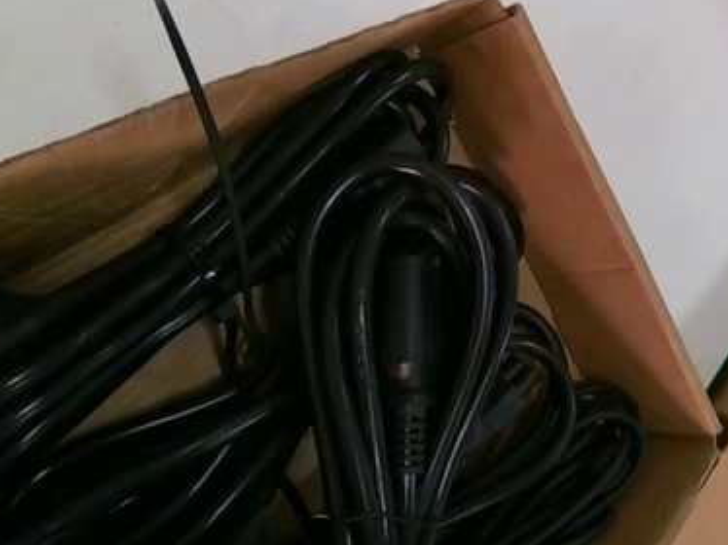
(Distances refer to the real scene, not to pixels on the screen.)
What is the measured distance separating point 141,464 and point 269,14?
0.474ft

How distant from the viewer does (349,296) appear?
0.660 ft

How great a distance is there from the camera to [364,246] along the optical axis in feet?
0.667

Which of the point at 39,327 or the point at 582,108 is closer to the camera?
the point at 39,327

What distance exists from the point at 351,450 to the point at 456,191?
0.244 ft

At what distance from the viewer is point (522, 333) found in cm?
27.6

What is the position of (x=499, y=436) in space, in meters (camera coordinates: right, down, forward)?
(0.048, 0.058, 0.269)

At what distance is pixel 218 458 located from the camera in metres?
0.196

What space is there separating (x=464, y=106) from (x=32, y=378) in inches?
6.56

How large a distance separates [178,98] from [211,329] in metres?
0.077

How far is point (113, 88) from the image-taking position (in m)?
0.224

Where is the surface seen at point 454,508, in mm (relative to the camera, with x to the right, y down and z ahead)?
(29, 75, 247)

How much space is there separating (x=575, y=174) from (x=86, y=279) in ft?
0.507

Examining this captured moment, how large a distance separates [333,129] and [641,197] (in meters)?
0.188

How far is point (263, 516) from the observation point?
20.1cm

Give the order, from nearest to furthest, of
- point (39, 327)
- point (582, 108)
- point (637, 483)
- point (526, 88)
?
1. point (39, 327)
2. point (526, 88)
3. point (637, 483)
4. point (582, 108)

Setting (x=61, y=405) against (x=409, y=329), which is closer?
(x=61, y=405)

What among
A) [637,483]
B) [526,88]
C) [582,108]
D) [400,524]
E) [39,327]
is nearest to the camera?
[39,327]

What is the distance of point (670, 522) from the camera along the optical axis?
10.34 inches

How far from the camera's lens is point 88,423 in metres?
0.212

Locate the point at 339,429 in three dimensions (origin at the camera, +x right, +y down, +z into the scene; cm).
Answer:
(-0.5, 3.9, 19.6)

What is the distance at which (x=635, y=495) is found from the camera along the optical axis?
279mm

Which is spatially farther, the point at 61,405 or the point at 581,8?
the point at 581,8
